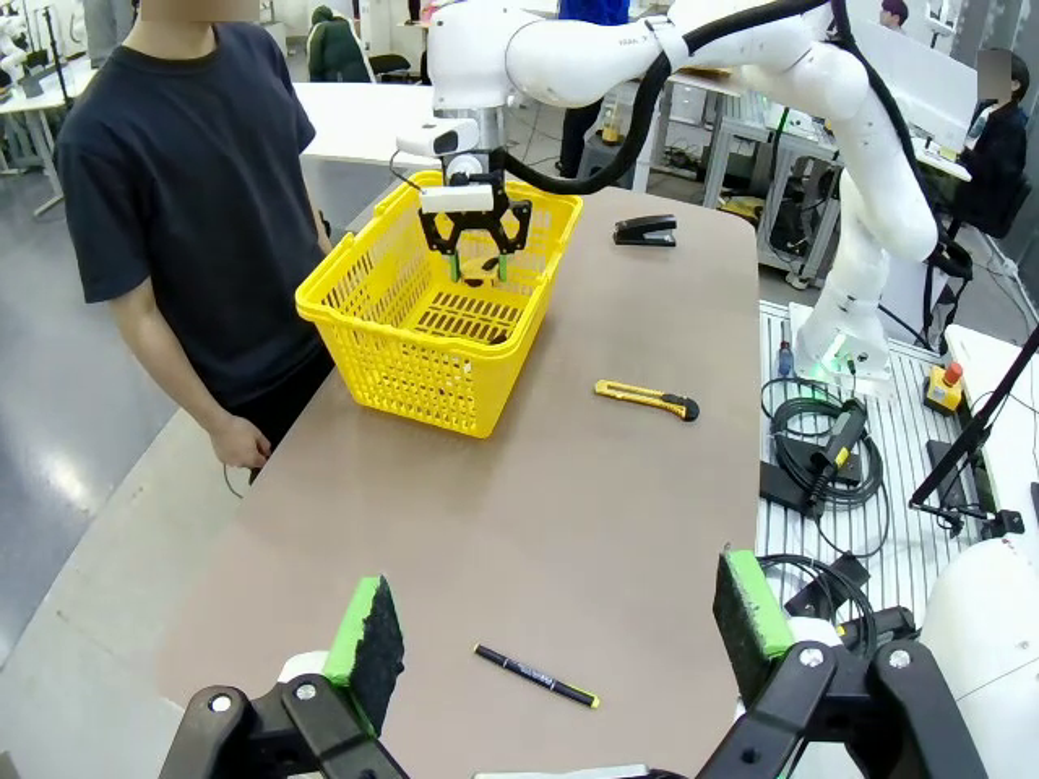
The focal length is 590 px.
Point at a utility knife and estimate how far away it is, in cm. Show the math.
Location: (646, 398)
Edge pixels: (598, 382), (699, 413)
Size in the image = √((699 − 598)² + (413 − 382)²) = 106 px
Actual size ≈ 14.4 cm
Distance from the camera = focal length × actual size ÷ size in the image = 590 × 14.4 ÷ 106 = 80.2 cm
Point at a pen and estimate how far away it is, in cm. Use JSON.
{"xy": [536, 675], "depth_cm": 52.6}
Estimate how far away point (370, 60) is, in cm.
343.9
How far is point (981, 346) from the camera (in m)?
1.02
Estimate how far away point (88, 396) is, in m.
1.95
